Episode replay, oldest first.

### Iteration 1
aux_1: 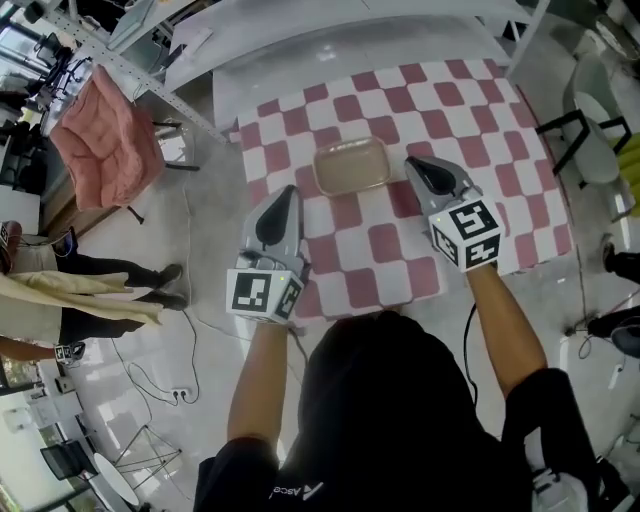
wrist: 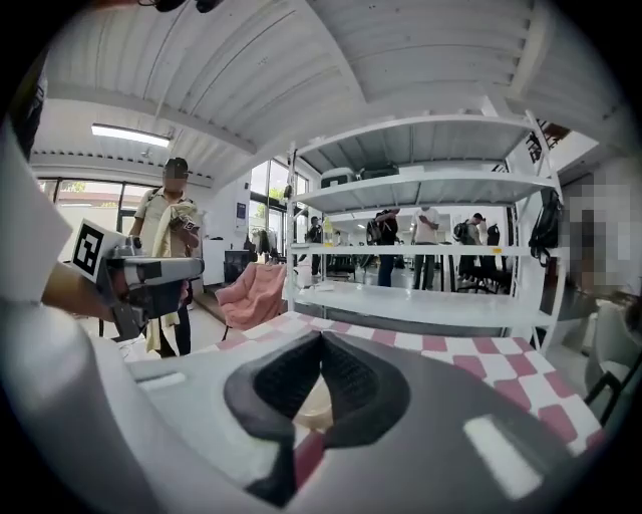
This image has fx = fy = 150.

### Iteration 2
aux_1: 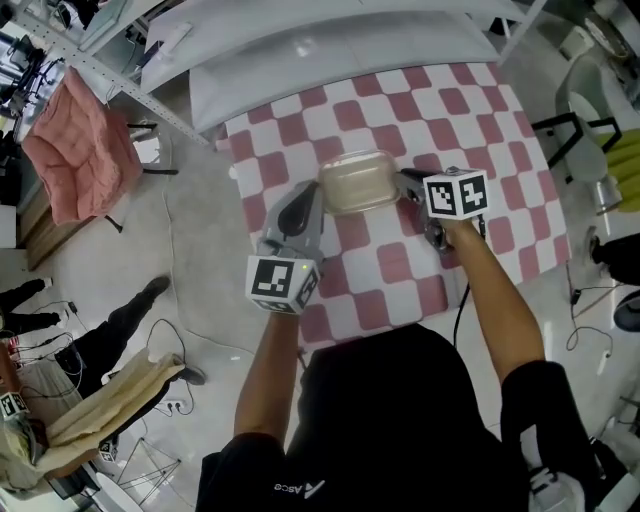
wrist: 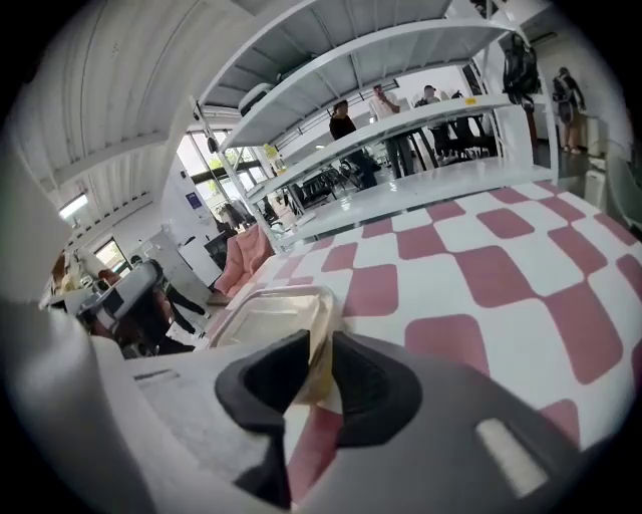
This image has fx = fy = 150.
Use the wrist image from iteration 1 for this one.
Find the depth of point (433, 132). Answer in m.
0.78

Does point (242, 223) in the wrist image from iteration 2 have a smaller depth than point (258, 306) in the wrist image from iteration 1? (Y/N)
N.

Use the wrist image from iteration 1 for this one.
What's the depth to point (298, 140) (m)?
1.99

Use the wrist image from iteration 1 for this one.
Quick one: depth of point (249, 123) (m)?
1.81

